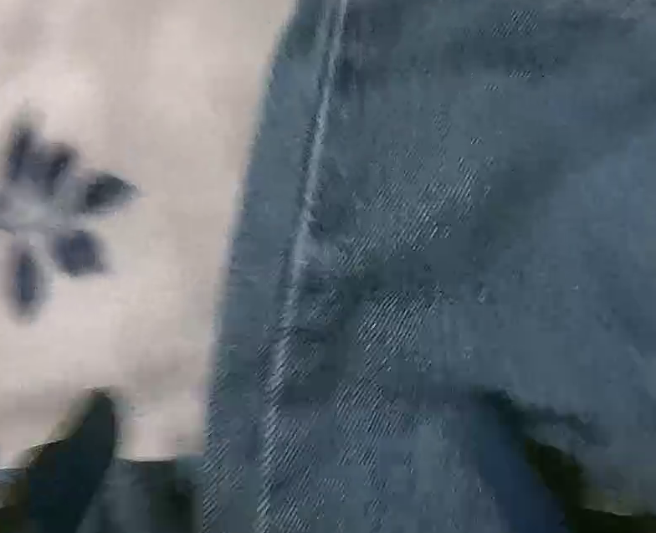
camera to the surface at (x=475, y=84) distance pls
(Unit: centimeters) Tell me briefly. The range from the camera to the surface at (x=475, y=84) is 7 centimeters.
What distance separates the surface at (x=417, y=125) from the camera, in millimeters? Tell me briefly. The surface at (x=417, y=125) has a depth from the camera of 72 millimeters.
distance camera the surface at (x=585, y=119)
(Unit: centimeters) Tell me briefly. From the viewpoint of this photo, the surface at (x=585, y=119) is 7 centimeters away.
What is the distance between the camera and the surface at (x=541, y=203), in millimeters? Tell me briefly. From the viewpoint of this photo, the surface at (x=541, y=203) is 75 millimeters away.
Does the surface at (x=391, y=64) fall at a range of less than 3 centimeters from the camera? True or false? False.
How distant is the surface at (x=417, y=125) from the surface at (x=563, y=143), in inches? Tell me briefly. A string stretched from the surface at (x=563, y=143) to the surface at (x=417, y=125) would measure 1 inch.
